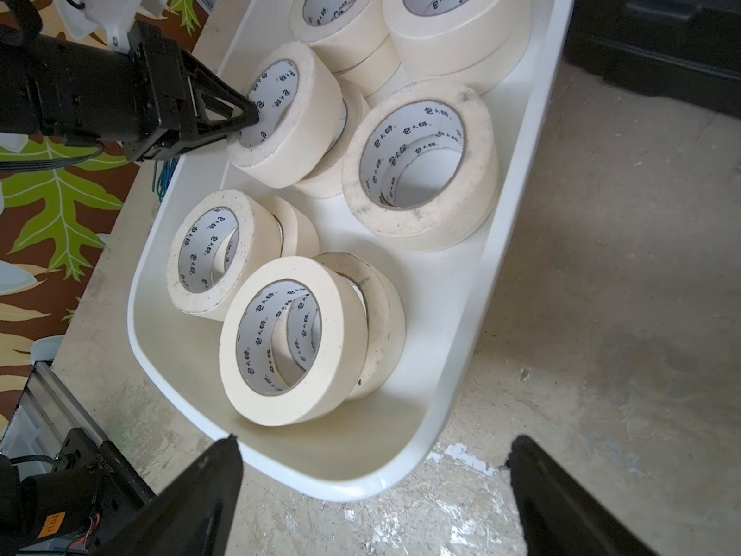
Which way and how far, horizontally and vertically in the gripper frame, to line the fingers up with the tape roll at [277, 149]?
3.2 in left, 2.4 in up
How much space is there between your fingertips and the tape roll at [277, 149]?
9.5 in
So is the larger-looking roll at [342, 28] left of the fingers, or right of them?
left
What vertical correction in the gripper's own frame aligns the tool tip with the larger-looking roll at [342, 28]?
6.0 in up
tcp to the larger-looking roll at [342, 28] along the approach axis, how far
11.7 in
